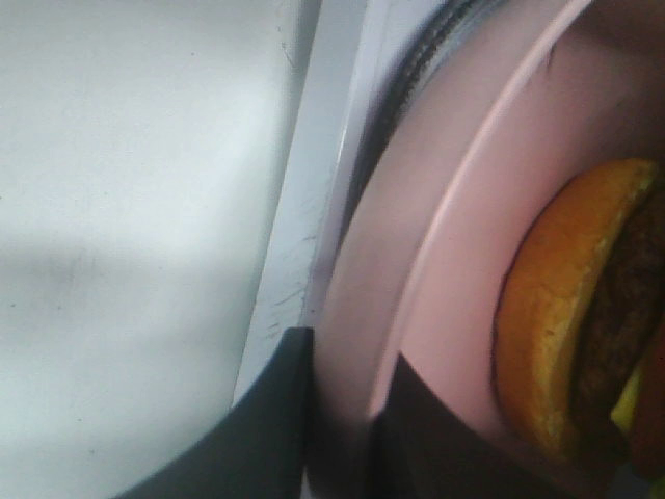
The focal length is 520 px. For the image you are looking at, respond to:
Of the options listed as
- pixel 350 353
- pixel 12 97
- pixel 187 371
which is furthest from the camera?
pixel 187 371

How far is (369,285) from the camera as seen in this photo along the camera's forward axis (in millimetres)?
84

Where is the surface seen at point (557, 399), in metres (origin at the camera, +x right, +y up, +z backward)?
(0.065, -0.049, -0.151)

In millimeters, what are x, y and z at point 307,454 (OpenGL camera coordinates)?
(-5, -41, -94)

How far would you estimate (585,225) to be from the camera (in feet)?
0.502

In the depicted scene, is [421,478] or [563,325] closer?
[421,478]

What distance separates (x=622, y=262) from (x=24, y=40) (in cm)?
17.9

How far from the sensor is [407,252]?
0.079 meters

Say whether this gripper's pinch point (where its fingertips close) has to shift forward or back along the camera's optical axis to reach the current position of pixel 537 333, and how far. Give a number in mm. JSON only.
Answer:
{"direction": "forward", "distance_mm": 31}

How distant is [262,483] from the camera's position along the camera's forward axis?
6.2 cm

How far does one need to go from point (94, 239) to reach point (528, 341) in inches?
5.37

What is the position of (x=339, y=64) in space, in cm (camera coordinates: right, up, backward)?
(0.2, 5.1, -16.3)

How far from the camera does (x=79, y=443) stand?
17.0cm

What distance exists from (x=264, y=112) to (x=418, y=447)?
0.146 metres

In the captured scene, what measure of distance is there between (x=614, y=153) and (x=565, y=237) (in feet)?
0.107

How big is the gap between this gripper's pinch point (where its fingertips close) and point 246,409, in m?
0.041

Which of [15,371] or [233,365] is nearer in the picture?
[15,371]

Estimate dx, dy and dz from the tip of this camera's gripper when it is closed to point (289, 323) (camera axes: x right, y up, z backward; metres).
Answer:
(-0.014, 0.002, -0.038)

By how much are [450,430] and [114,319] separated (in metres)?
0.130

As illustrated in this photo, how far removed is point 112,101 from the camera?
0.163m

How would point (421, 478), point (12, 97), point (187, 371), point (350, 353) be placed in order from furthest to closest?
point (187, 371) > point (12, 97) > point (350, 353) > point (421, 478)

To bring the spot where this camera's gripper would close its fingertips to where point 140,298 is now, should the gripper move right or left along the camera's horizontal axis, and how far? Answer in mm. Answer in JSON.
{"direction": "left", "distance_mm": 65}

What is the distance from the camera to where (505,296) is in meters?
0.162

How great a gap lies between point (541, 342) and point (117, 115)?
14.6 centimetres

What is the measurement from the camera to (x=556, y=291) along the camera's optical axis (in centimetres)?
15.1

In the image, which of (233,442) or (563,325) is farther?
(563,325)

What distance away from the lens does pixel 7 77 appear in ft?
0.481
